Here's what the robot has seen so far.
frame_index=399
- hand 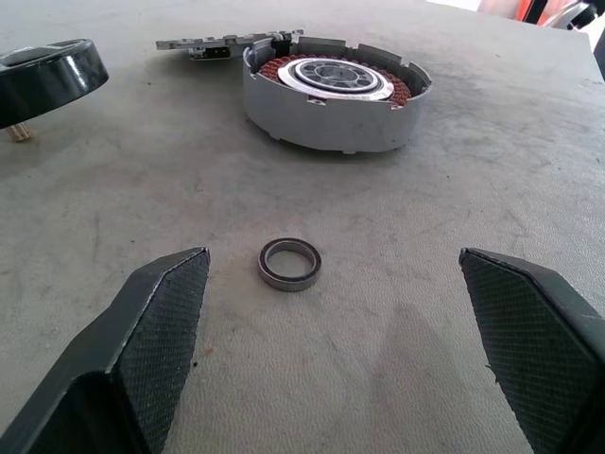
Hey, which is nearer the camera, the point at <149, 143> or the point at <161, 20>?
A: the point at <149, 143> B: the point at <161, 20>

A

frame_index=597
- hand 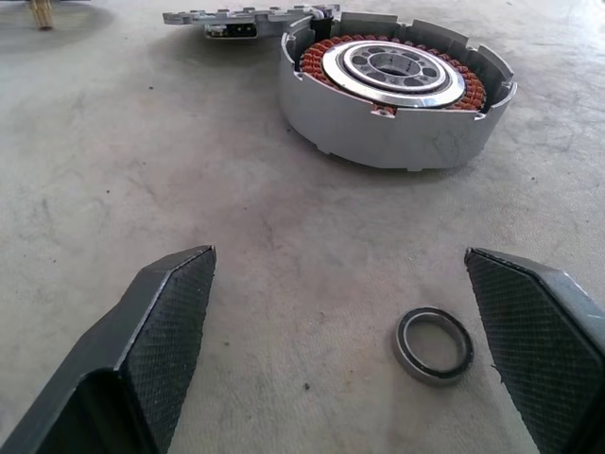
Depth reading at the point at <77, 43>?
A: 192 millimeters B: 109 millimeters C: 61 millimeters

A

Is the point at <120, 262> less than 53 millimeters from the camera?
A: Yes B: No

B

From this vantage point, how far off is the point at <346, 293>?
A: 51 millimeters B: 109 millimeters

B

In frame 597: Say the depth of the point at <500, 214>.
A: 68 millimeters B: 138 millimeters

B

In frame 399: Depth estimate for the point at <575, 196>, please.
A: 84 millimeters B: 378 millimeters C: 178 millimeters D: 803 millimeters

C

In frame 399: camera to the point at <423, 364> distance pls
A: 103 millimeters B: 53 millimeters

A

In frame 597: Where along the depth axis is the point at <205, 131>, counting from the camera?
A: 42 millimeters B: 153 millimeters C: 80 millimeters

B

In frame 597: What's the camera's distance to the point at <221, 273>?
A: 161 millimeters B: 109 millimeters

B

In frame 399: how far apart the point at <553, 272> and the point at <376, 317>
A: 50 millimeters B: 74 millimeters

A

